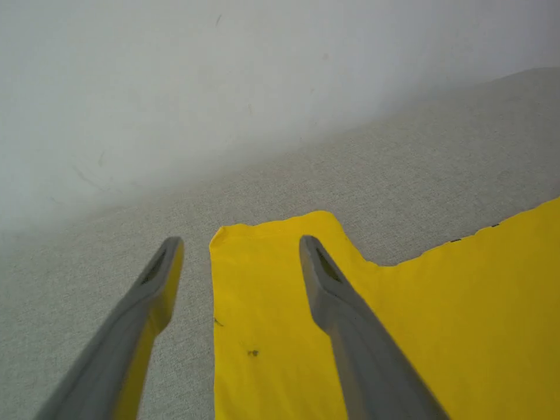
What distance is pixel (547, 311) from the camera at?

about 22.5 centimeters

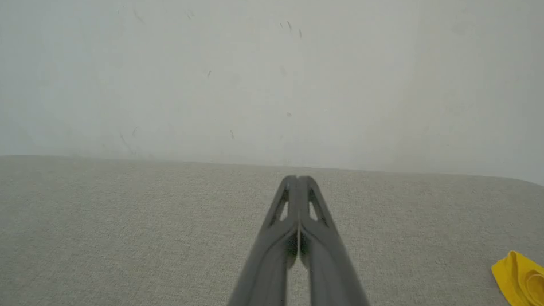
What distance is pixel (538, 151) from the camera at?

about 48.0 centimeters

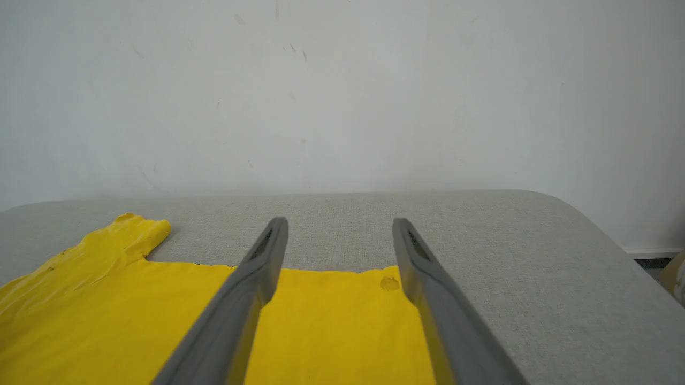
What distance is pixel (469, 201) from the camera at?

about 39.2 centimeters

